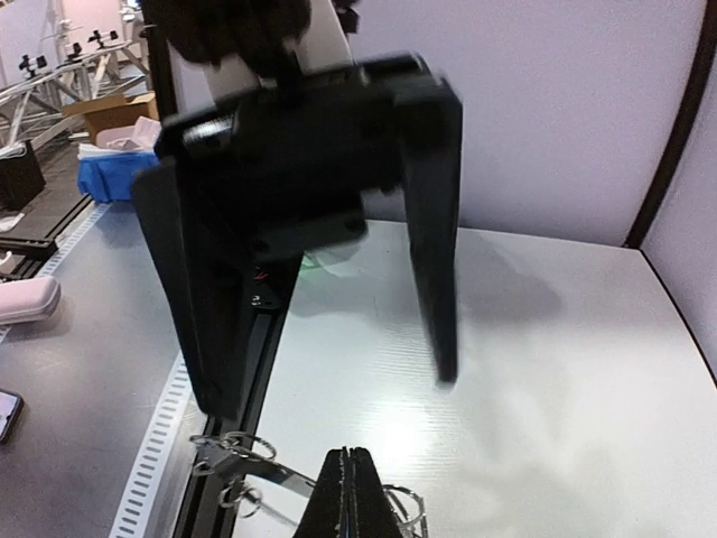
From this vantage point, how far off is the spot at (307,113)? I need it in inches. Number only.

4.2

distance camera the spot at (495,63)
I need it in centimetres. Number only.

54.2

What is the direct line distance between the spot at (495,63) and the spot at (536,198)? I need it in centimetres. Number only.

28.6

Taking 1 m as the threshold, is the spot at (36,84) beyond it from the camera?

yes

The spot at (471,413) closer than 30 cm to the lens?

no

